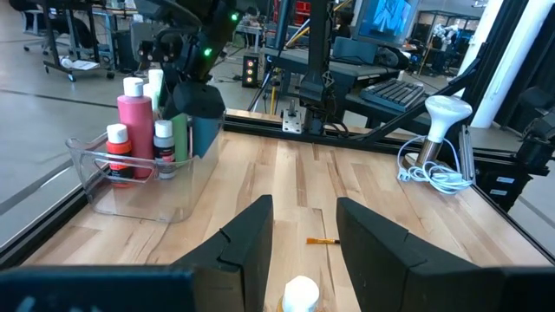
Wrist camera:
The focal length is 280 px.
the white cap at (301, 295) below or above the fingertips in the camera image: below
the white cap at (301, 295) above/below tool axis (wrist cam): down 11.7 centimetres
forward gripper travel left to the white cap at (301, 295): 7.0 centimetres
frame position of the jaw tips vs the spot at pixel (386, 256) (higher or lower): higher
